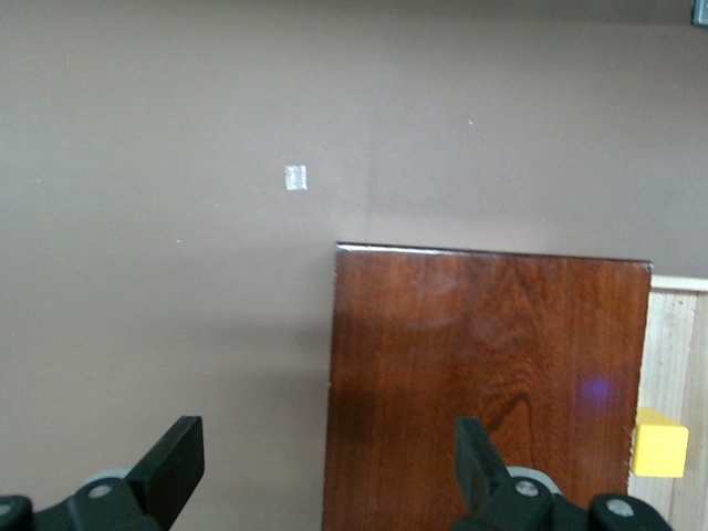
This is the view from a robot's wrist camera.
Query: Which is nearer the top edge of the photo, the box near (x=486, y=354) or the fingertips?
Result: the box near (x=486, y=354)
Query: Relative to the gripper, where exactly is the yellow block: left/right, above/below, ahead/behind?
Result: 29.8 cm right, 12.1 cm down, 22.8 cm forward
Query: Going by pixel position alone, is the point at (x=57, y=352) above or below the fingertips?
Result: above
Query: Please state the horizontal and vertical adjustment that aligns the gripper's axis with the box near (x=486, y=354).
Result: 11.4 cm right, 2.1 cm down
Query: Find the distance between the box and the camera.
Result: about 34.4 cm
